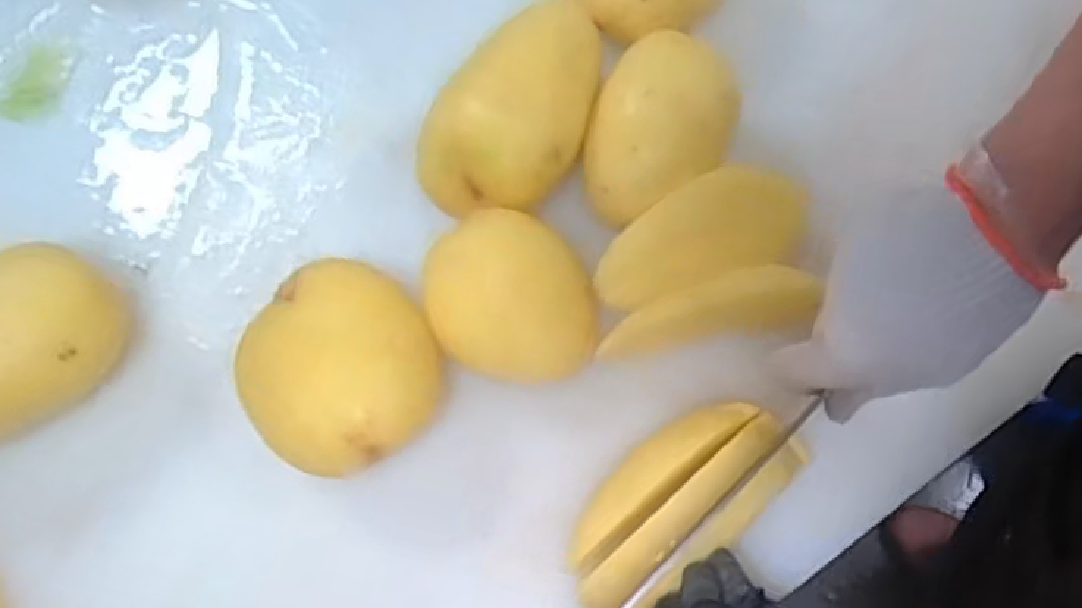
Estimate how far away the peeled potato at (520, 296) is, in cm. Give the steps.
Edges: (421, 296), (595, 296)
True span ~ 9.3 cm
Apparent span = 595 - 421 = 174 px
Focal length ~ 880 px
Depth = focal length * true span / apparent span = 880 * 9.3 / 174 = 47.0 cm
